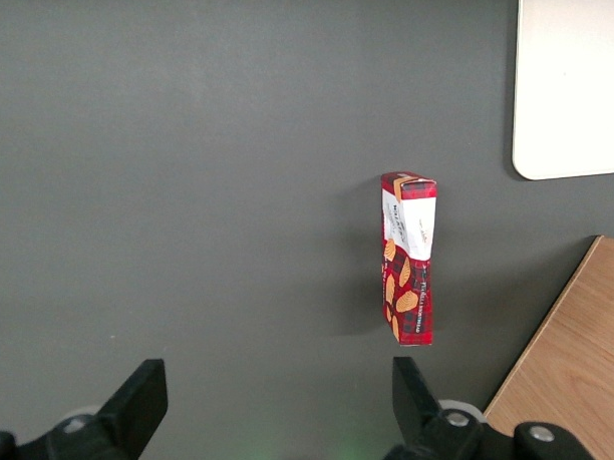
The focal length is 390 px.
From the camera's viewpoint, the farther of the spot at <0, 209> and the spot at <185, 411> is the spot at <185, 411>.
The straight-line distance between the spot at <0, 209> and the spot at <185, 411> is 41.3 centimeters.
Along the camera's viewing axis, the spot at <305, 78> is 51.3 centimeters out.
